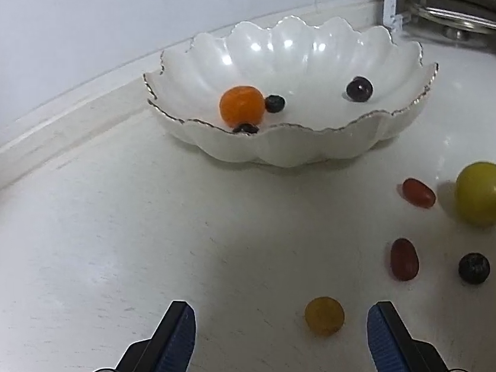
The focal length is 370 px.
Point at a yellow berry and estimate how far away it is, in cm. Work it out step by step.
Pixel: (324, 315)
Endpoints: (315, 298), (333, 334)
Span in pixels = sqrt((333 - 315)^2 + (334 - 298)^2) = 40 px
Real span ≈ 2.3 cm
Distance from the camera = focal length * real span / span in pixels = 370 * 2.3 / 40 = 21.3 cm
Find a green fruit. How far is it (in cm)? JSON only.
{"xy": [485, 193], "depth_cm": 22.8}
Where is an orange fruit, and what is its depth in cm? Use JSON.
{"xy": [241, 106], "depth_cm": 33.2}
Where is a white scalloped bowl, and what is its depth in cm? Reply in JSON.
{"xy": [291, 150], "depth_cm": 25.9}
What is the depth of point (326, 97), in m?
0.386
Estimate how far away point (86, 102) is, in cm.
36.9
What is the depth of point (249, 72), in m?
0.423
